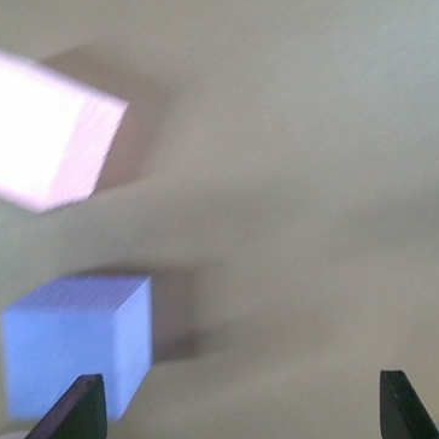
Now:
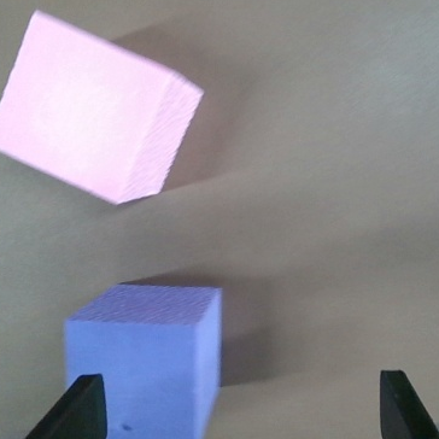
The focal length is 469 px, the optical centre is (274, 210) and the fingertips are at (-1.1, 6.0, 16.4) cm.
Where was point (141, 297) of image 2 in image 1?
[73, 289]
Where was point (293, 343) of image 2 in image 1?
[222, 323]
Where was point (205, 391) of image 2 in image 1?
[129, 367]
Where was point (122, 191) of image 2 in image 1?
[48, 197]
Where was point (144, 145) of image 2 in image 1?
[67, 155]
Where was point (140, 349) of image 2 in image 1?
[67, 333]
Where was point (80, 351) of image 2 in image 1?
[16, 337]
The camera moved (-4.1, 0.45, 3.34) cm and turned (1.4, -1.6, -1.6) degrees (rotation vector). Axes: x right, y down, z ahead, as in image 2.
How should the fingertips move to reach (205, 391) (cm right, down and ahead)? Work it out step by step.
In image 1: (129, 367)
Lens distortion: small
With the camera's turn undone = (129, 367) rotated by (-1.4, 1.6, 1.6) degrees = (138, 375)
Disparity in x = 138 - 205 = -67 px
Pixels from centre = 138 - 274 = -136 px
Depth = (focal length * move right - pixels from centre * move ahead) / disparity = (469 * (-4.1) - (-136) * 3.34) / (-67) = (-1922.9 - (-454.24)) / (-67) = -1468.66 / (-67) = 21.9 cm
Right of the camera = (x - centre x) * depth / focal length = (205 - 274) * 21.9 / 469 = -3.2 cm
Down from the camera = (y - centre y) * depth / focal length = (391 - 210) * 21.9 / 469 = 8.5 cm
From the fingertips = (right, down, depth) - fingertips = (-3.2, 8.5, 21.9) - (-1.1, 6.0, 16.4) = (-2.1, 2.5, 5.5) cm
If I closed now, would that point be between the fingertips? no
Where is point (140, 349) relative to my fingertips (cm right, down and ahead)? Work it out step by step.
In image 1: (67, 333)
Lens distortion: small
With the camera's turn undone = (67, 333) rotated by (-1.4, 1.6, 1.6) degrees = (78, 338)
Disparity in x = 78 - 140 = -62 px
Pixels from centre = 78 - 274 = -196 px
Depth = (focal length * move right - pixels from centre * move ahead) / disparity = (469 * (-4.1) - (-196) * 3.34) / (-62) = (-1922.9 - (-654.64)) / (-62) = -1268.26 / (-62) = 20.5 cm
Right of the camera = (x - centre x) * depth / focal length = (140 - 274) * 20.5 / 469 = -5.9 cm
Down from the camera = (y - centre y) * depth / focal length = (349 - 210) * 20.5 / 469 = 6.1 cm
From the fingertips = (right, down, depth) - fingertips = (-5.9, 6.1, 20.5) - (-1.1, 6.0, 16.4) = (-4.8, 0.1, 4.1) cm
If I closed now, would that point be between the fingertips? no
